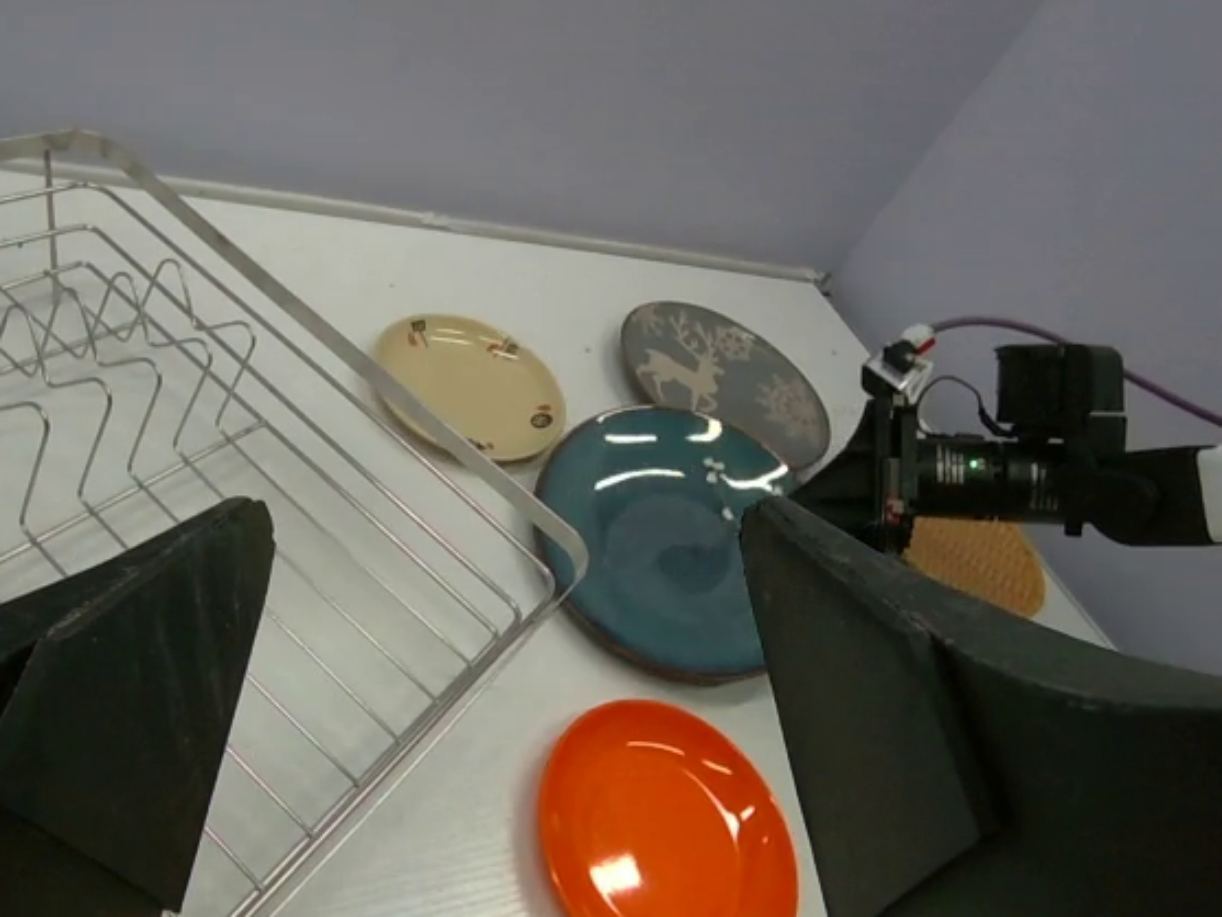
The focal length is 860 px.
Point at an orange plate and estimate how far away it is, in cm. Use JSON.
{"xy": [661, 828], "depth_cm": 46.0}
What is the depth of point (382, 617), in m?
0.48
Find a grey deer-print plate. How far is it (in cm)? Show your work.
Position in the image: (692, 358)
Edge pixels: (624, 328), (828, 425)
Size in pixels = √((828 - 624)² + (425 - 328)²) = 226 px
Real size ≈ 21.1 cm
Depth = focal length × real size / size in pixels = 860 × 21.1 / 226 = 80.3 cm
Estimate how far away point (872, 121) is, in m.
0.93
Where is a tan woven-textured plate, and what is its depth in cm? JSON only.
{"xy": [988, 560], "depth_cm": 75.2}
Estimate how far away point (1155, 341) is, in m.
0.78
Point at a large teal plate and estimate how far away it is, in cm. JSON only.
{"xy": [652, 483], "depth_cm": 64.6}
